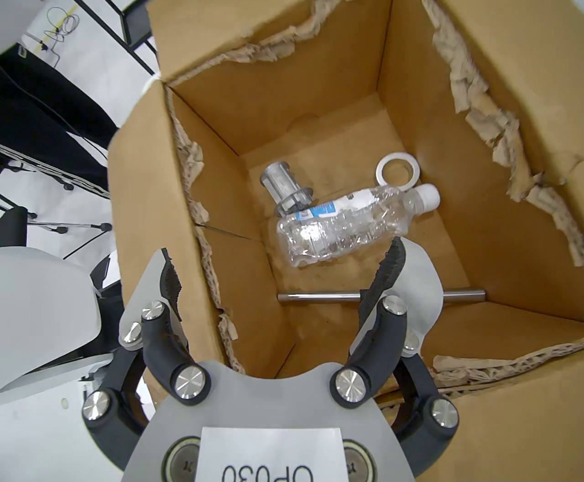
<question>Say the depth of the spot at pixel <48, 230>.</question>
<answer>147.3 cm</answer>
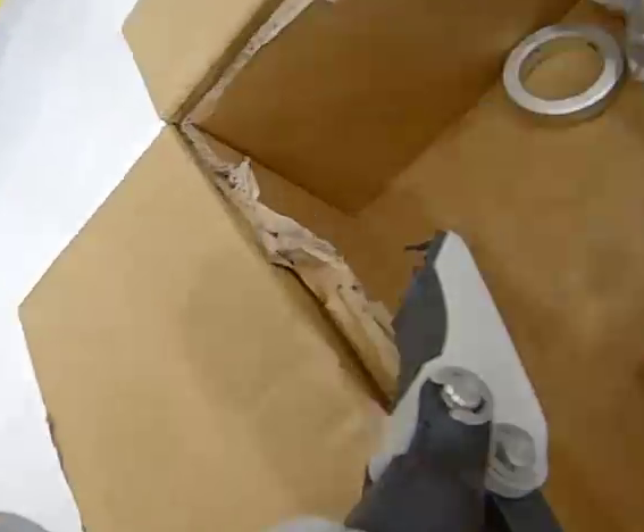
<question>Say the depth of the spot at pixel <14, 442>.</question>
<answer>150.5 cm</answer>
